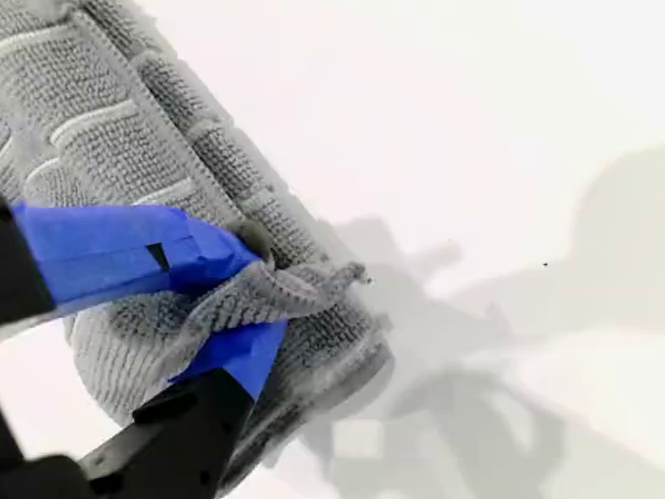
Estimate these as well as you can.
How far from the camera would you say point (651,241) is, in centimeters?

15.1

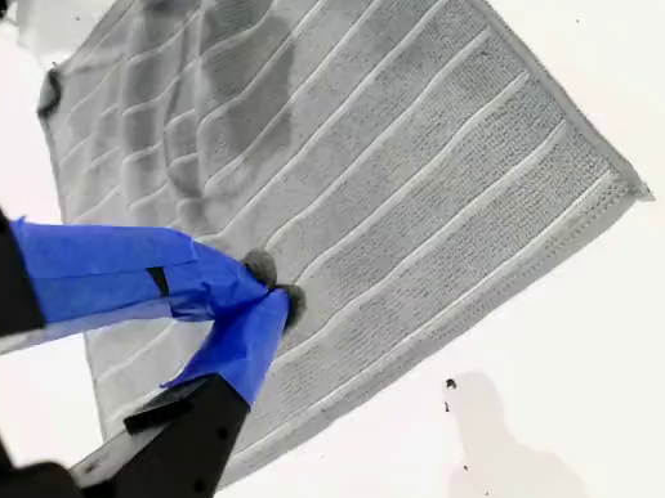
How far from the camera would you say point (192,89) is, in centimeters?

33.0

